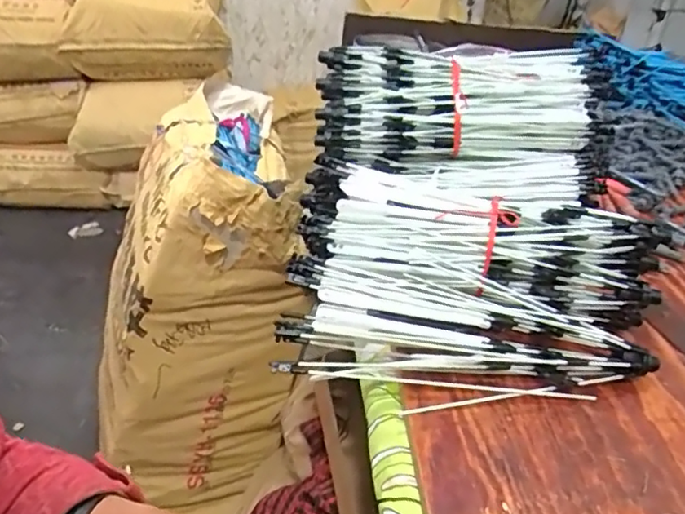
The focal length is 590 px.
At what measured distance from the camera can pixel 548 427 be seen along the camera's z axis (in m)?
0.461

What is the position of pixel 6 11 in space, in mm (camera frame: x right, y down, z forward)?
(-1141, -837, 2098)

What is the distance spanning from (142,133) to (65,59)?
377mm

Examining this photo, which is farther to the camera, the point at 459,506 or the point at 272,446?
the point at 272,446

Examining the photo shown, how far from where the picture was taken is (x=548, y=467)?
424mm

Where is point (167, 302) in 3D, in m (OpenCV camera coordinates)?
(-0.251, 0.066, 0.873)

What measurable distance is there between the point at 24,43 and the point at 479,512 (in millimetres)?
2312

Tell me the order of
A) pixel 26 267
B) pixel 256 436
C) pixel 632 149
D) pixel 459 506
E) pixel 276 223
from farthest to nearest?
pixel 26 267 → pixel 256 436 → pixel 632 149 → pixel 276 223 → pixel 459 506

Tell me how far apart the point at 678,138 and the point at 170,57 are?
178.0 centimetres

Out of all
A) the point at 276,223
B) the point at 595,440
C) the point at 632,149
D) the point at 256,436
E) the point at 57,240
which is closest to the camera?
the point at 595,440

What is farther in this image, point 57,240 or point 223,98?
point 57,240

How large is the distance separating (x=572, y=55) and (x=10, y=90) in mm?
2197

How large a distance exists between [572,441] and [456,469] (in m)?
0.102

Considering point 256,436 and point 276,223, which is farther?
point 256,436

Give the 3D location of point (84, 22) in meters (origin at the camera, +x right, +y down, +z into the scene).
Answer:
(-0.910, -0.830, 2.164)

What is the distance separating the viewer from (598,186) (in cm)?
62.6

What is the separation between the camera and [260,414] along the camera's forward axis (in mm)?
1075

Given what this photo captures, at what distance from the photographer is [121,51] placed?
2.209 meters

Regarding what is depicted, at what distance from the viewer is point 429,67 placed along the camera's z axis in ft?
2.256

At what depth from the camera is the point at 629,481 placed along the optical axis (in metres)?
0.418

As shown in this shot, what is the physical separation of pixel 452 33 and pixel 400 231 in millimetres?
958

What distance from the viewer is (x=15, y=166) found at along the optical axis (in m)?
2.366

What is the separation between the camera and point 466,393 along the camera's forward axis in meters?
0.479
